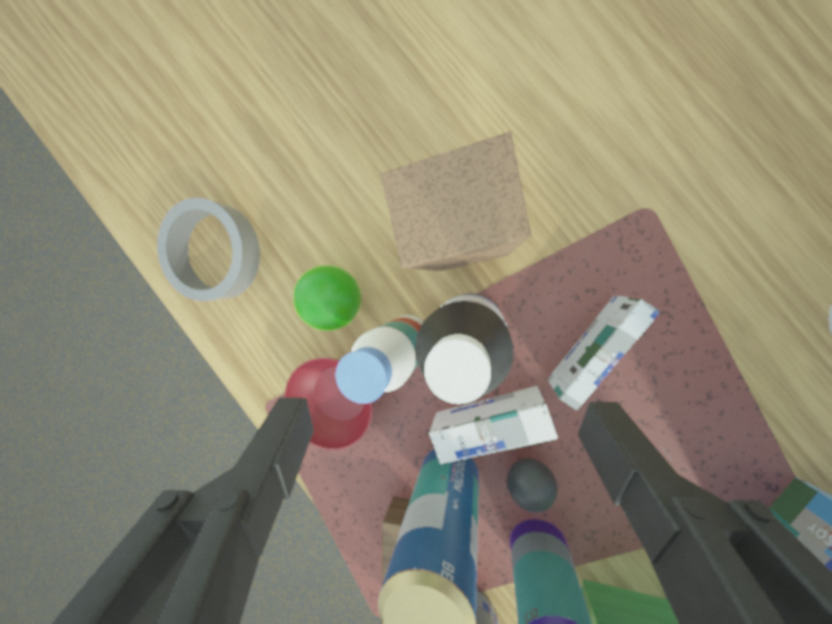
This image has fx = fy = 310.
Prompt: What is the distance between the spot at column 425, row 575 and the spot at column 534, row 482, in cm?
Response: 11.7 cm.

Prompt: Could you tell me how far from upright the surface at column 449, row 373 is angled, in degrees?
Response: 90 degrees.

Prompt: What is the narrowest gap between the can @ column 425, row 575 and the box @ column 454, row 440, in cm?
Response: 0.4 cm.

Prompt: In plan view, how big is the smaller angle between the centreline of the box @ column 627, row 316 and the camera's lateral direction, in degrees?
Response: 57 degrees.

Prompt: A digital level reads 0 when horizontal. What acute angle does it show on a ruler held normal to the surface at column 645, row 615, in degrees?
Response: 0 degrees.

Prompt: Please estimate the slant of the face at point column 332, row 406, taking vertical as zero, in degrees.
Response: 90 degrees.

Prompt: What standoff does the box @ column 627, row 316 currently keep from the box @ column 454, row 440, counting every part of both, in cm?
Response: 1.1 cm.

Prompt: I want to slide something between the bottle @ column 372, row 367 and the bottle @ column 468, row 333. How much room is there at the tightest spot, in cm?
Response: 0.7 cm.

